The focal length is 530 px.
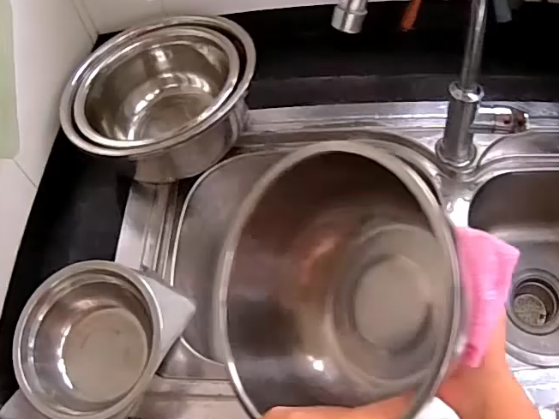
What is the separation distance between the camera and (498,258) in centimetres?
33.3

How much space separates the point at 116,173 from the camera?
82.8cm

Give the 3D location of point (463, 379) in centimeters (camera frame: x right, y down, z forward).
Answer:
(13.0, 12.0, 34.4)

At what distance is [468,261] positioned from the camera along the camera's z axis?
1.076 ft

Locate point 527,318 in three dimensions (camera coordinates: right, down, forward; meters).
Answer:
(0.408, 0.176, 0.786)

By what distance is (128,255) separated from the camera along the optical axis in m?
0.672

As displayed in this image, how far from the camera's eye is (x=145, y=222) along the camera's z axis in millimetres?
703

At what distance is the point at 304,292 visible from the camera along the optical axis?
1.407ft

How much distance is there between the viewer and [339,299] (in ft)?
1.421

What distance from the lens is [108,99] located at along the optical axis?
28.55 inches

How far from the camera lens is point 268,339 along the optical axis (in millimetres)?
417
